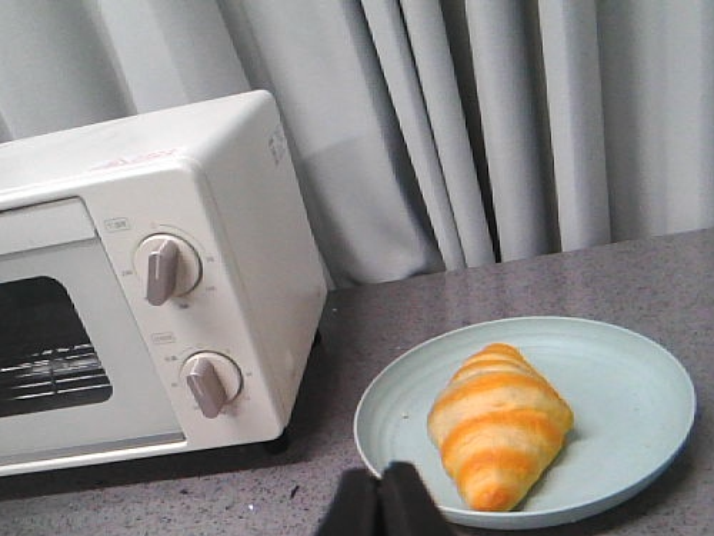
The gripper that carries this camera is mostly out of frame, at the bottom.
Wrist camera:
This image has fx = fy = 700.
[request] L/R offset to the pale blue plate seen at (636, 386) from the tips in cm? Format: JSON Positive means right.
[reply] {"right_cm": 16.2}
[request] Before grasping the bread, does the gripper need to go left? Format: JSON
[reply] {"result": false}
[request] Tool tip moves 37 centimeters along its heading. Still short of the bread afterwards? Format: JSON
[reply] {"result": false}
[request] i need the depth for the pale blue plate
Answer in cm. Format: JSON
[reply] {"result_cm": 43.9}
